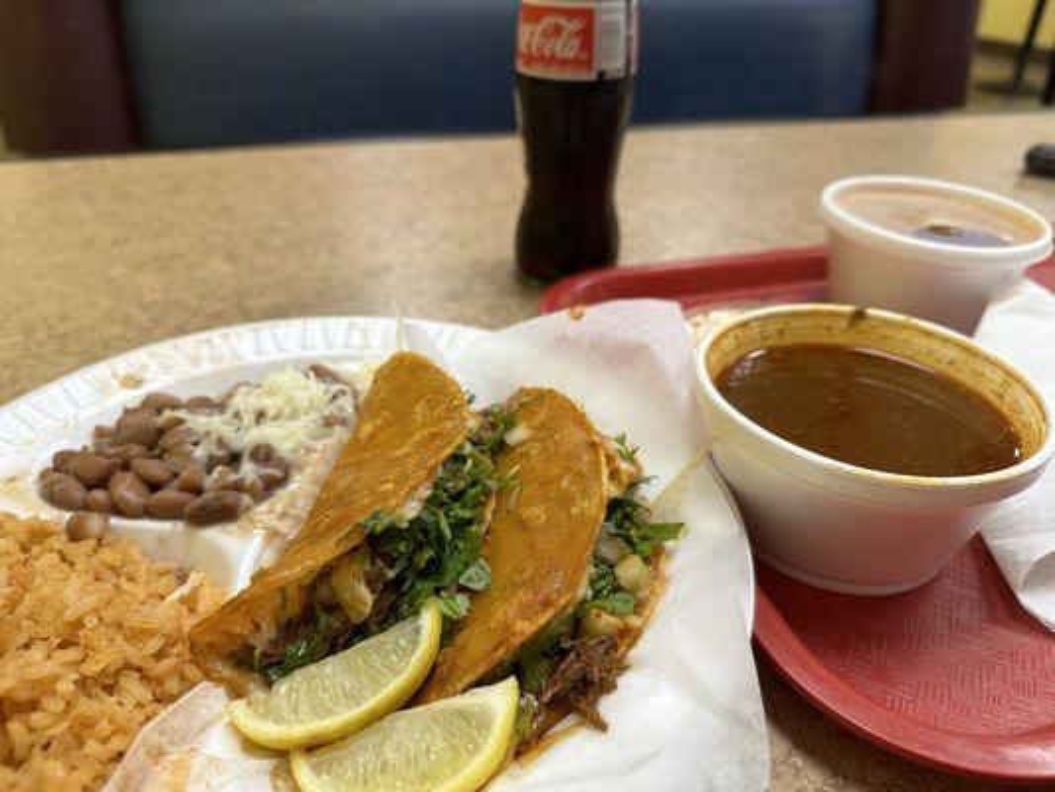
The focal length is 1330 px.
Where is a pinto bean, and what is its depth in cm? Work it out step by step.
Pixel: (216, 507)
Endpoints: (185, 515), (252, 499)
Apparent size = sqrt((252 - 185)^2 + (515 - 499)^2) = 69 px
True size ≈ 2.1 cm
Distance from the camera = focal length * true size / apparent size = 1330 * 2.1 / 69 = 40.5 cm
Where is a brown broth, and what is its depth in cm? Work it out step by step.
Pixel: (869, 408)
Endpoints: (723, 373), (1020, 448)
Apparent size = sqrt((1020 - 723)^2 + (448 - 373)^2) = 306 px
True size ≈ 8.7 cm
Distance from the camera = focal length * true size / apparent size = 1330 * 8.7 / 306 = 37.8 cm
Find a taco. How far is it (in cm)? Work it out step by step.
Pixel: (561, 571)
Endpoints: (525, 749), (584, 416)
Apparent size = sqrt((584 - 525)^2 + (749 - 416)^2) = 338 px
True size ≈ 8.9 cm
Distance from the camera = focal length * true size / apparent size = 1330 * 8.9 / 338 = 35.0 cm
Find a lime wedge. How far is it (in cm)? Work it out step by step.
Pixel: (343, 688)
Endpoints: (246, 735), (442, 630)
Apparent size = sqrt((442 - 246)^2 + (735 - 630)^2) = 222 px
True size ≈ 5.5 cm
Distance from the camera = focal length * true size / apparent size = 1330 * 5.5 / 222 = 33.0 cm
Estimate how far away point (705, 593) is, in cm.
34.3
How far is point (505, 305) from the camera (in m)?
0.525
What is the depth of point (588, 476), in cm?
36.7
